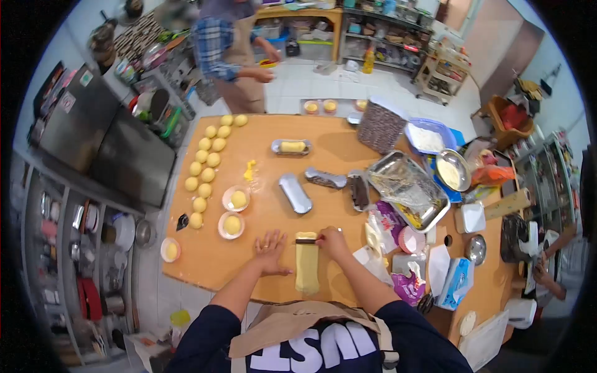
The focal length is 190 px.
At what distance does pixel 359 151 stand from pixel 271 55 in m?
0.769

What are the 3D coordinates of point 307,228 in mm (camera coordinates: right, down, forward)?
(16, 113, 613)

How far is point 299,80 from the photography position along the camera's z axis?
177.3 centimetres

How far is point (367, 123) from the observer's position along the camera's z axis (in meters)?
0.610

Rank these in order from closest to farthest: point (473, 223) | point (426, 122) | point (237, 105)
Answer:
point (473, 223) → point (426, 122) → point (237, 105)

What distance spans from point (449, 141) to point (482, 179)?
0.772 feet

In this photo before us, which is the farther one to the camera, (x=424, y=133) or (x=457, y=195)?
(x=424, y=133)

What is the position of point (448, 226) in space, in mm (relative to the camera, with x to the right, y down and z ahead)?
(552, 125, 562)

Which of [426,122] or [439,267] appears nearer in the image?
[439,267]

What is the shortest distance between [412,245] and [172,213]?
2.913 ft

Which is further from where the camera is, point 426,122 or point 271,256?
point 426,122

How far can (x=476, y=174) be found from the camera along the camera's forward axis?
1.724 ft

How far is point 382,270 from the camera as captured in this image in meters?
0.521

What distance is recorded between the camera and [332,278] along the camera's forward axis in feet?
1.849

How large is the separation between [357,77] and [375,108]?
1.647 metres

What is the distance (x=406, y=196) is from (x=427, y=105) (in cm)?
186.3

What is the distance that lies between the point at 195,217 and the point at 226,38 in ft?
2.379

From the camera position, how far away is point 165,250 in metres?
0.556

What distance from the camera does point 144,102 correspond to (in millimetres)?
1124

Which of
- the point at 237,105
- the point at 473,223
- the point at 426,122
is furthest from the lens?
the point at 237,105

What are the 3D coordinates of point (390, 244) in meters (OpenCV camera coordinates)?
(0.288, 0.167, 0.568)

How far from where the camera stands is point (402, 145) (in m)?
0.645

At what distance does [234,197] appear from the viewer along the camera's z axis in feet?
2.077
